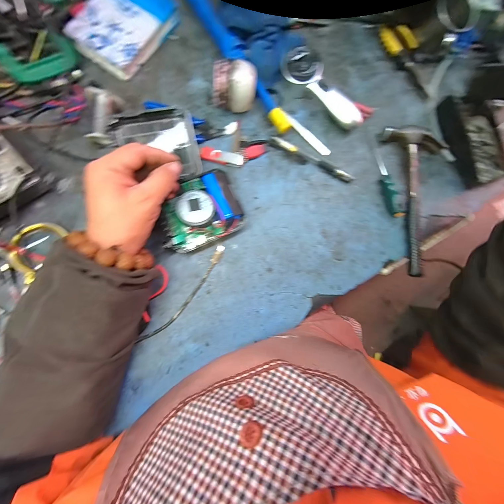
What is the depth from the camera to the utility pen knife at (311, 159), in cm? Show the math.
Edges: (269, 138), (353, 181)
True span across the line of sight ≈ 15.1 cm
Apparent span = √((353 - 269)² + (181 - 138)²) = 94 px
Focal length ≈ 230 px
Depth = focal length × true span / apparent span = 230 × 15.1 / 94 = 36.9 cm
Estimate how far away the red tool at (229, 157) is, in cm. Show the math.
Edges: (200, 155), (265, 152)
True span across the line of sight ≈ 10.2 cm
Apparent span = √((265 - 200)² + (155 - 152)²) = 65 px
Depth = focal length × true span / apparent span = 230 × 10.2 / 65 = 36.1 cm
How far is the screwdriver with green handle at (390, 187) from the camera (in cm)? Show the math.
Edges: (374, 150), (400, 217)
True span across the line of sight ≈ 11.8 cm
Apparent span = √((400 - 374)² + (217 - 150)²) = 72 px
Depth = focal length × true span / apparent span = 230 × 11.8 / 72 = 37.7 cm
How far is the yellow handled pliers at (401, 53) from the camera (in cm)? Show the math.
Edges: (388, 25), (429, 98)
True span across the line of sight ≈ 15.0 cm
Apparent span = √((429 - 388)² + (98 - 25)²) = 84 px
Depth = focal length × true span / apparent span = 230 × 15.0 / 84 = 41.1 cm
